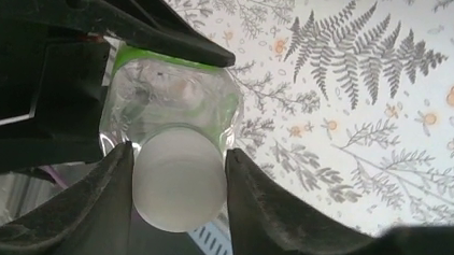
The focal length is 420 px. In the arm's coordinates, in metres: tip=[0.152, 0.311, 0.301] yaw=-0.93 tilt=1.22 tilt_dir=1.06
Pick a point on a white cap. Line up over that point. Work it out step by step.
White cap: at (180, 181)
Where the gripper would land: (449, 162)
Offset right in the image: about 0.009 m (measured parallel to the ground, though from here the point appears left of the landing spot)
Offset up in the image: about -0.009 m
Image right, in the arm's axes = (cos(yaw), sin(yaw)) = (cos(-0.93), sin(-0.93)) = (0.598, -0.802)
Image up, in the arm's axes = (-sin(yaw), cos(yaw)) = (0.802, 0.598)
Move = offset right * image right + offset up * image up = 0.009 * (0.598, -0.802) + (-0.009) * (0.802, 0.598) = (-0.002, -0.013) m
Target = tip + move = (0.152, 0.311) + (-0.002, -0.013) = (0.150, 0.298) m
Length of the move = sqrt((-0.002)^2 + (-0.013)^2) = 0.013 m
Lined up before the move (within 0.02 m)? 0.013 < 0.02, so yes
